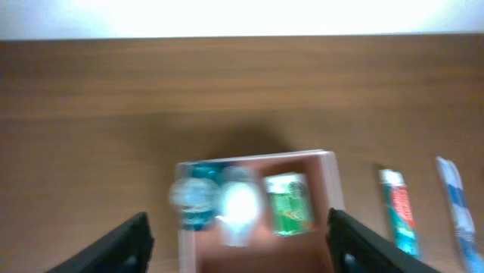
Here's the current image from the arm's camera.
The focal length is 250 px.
How far do I need to slide sideways to line up with the toothpaste tube located at (392,178) (mm)?
Right: 252 mm.
Please say if the green packet located at (293,220) is on the left or right of the tool.
Right.
What's the z-distance of the toothpaste tube located at (392,178) from the camera (mm)?
Around 411 mm.
What is the depth gap between the gripper fingertips and the green packet located at (293,220), along the approach direction only (mm)?
Around 203 mm.
